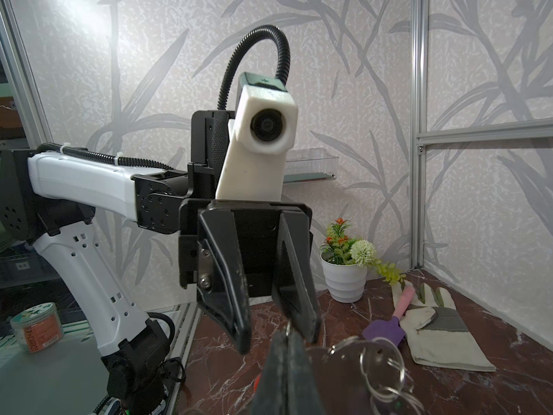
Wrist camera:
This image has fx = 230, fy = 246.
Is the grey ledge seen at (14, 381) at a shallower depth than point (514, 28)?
no
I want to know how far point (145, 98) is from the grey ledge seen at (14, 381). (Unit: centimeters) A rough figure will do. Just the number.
68
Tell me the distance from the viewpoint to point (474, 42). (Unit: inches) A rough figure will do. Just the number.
21
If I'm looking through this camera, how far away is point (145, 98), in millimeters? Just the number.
624
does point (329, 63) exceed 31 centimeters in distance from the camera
yes
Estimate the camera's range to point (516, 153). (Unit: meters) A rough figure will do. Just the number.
0.48
